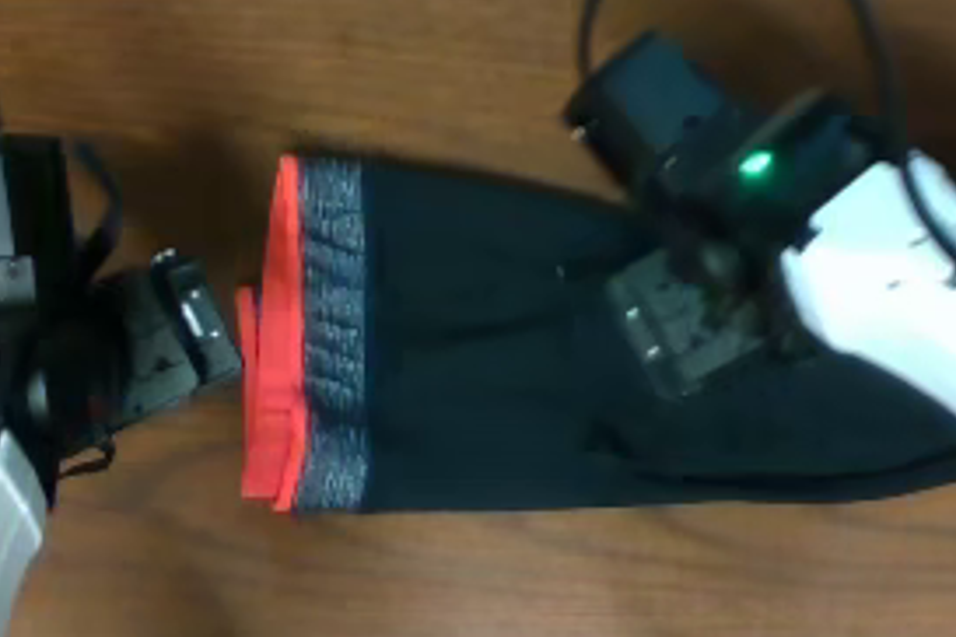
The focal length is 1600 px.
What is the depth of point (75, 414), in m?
0.596
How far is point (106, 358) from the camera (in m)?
0.689
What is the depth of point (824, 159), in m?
0.580
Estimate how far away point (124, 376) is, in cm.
71.6
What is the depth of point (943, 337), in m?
0.523
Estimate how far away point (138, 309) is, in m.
0.732
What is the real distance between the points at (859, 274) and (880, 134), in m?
0.062
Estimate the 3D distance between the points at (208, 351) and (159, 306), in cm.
3.5
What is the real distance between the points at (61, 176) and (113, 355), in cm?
9.3
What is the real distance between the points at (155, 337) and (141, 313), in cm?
1.3
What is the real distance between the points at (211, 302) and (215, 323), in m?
0.010
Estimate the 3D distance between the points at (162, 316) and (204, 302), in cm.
2.6
